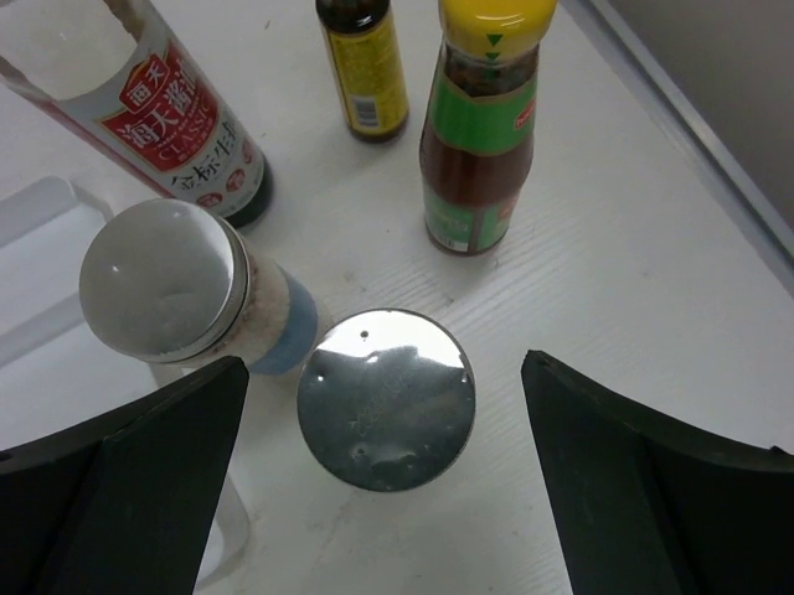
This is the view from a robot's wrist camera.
1. How far is the fingertip position from the short silver-lidded jar at pixel (387, 381) in centimetres? Reply in plain English.
About 0.6 cm.
